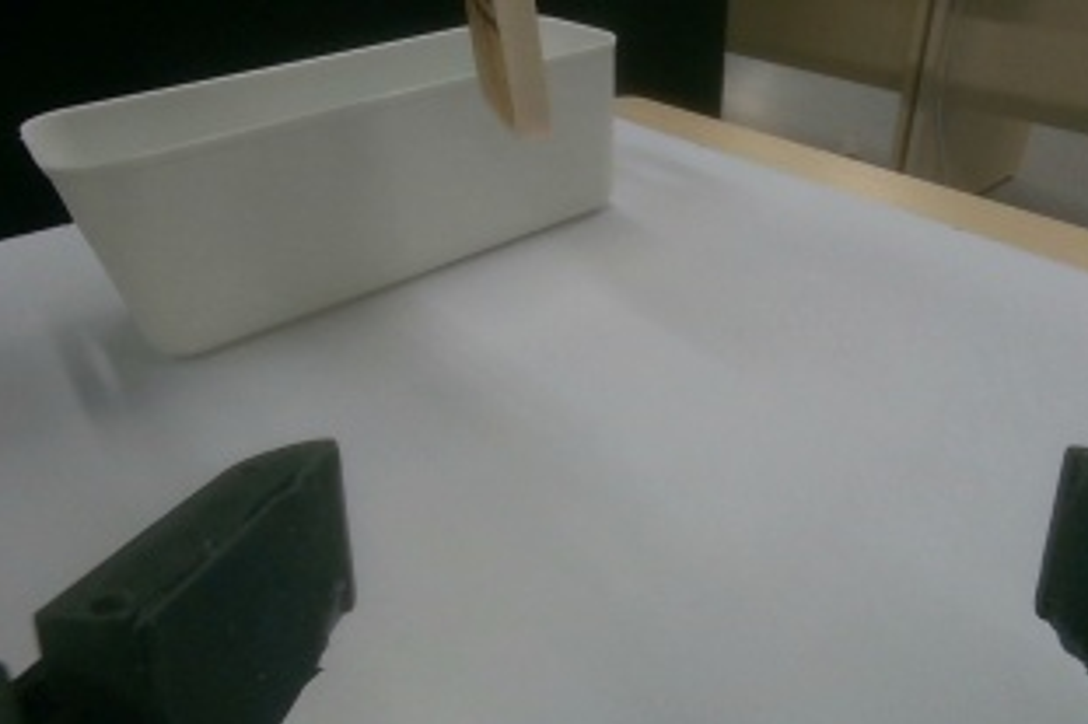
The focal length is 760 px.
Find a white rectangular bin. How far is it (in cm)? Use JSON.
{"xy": [337, 173], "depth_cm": 34.7}
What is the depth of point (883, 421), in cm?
29.7
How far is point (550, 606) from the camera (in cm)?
23.6
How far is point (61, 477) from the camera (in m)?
0.29
